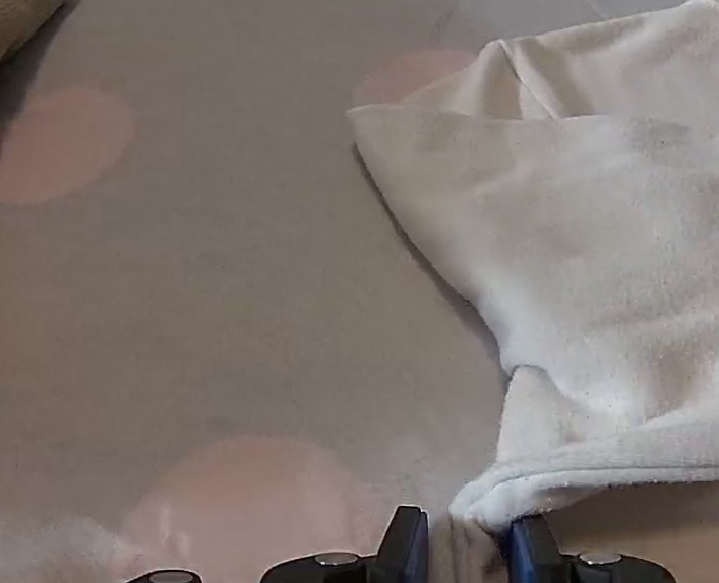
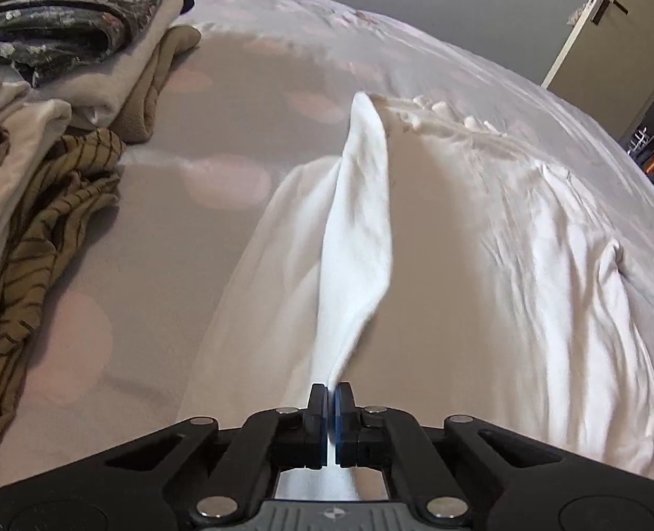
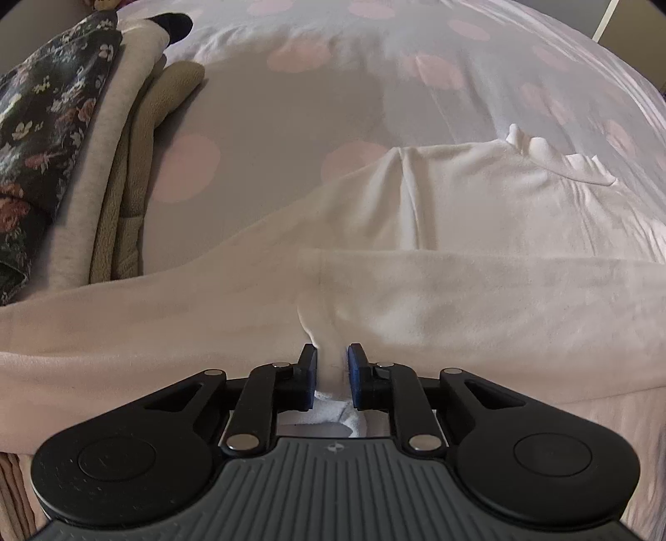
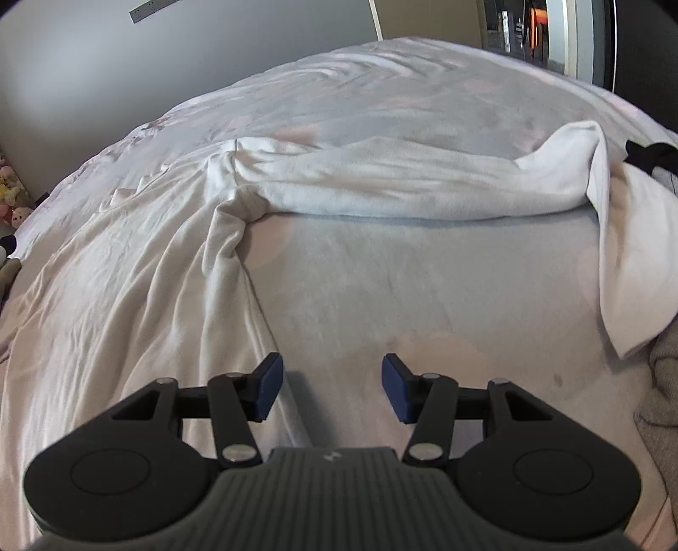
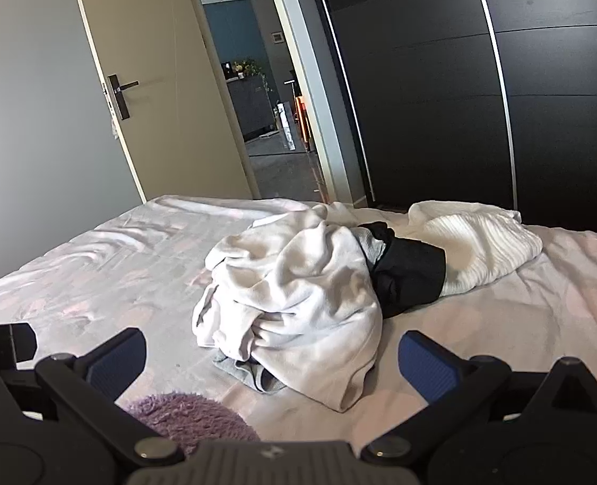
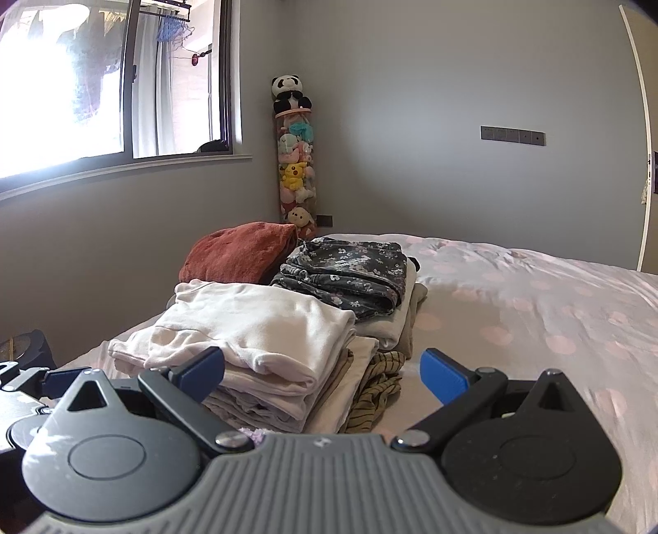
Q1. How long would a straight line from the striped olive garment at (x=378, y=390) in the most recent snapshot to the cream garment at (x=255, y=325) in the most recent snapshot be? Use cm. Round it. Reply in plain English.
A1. Roughly 18 cm in a straight line.

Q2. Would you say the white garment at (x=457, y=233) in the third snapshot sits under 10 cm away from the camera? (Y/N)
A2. N.

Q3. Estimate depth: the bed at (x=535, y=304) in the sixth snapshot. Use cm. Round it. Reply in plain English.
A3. I'd estimate 65 cm.

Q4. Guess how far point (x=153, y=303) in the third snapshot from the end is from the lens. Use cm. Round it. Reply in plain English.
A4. Roughly 23 cm from the viewpoint.

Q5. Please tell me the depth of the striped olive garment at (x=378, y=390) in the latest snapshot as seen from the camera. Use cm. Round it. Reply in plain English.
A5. 39 cm or so.

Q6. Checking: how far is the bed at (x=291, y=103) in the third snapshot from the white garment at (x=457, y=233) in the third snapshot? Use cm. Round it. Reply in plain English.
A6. I get 18 cm.

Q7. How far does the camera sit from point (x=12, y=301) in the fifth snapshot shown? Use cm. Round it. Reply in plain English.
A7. It's about 88 cm away.

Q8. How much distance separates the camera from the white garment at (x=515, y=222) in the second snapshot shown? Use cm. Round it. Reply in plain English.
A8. 39 cm from the camera.

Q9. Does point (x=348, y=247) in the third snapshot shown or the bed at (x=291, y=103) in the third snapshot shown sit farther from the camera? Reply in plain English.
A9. I think the bed at (x=291, y=103) in the third snapshot shown.

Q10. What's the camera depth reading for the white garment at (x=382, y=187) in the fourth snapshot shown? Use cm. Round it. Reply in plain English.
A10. 26 cm.

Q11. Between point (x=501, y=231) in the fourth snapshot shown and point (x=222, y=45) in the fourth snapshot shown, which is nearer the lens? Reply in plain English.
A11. Point (x=501, y=231) in the fourth snapshot shown, I think.

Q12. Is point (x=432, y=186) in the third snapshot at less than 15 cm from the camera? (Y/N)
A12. N.

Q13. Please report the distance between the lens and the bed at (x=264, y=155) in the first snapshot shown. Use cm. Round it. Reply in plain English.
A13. It's roughly 26 cm from the lens.

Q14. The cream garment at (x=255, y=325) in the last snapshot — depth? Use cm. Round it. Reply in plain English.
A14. It's 35 cm away.

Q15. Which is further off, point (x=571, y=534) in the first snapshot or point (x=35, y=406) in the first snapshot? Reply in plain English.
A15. I think point (x=35, y=406) in the first snapshot.

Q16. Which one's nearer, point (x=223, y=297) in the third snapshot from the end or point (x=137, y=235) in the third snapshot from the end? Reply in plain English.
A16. Point (x=223, y=297) in the third snapshot from the end sits closer.

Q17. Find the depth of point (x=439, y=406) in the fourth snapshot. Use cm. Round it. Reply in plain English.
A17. Maybe 8 cm.

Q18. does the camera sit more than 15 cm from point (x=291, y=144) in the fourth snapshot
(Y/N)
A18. Y.

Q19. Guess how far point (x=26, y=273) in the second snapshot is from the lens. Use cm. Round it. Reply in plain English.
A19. 18 cm or so.

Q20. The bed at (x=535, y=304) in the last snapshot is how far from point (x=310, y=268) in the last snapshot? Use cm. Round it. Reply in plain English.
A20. About 57 cm, straight-line.

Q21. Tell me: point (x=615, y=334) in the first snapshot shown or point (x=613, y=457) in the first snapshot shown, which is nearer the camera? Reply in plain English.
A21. The closer one is point (x=613, y=457) in the first snapshot shown.

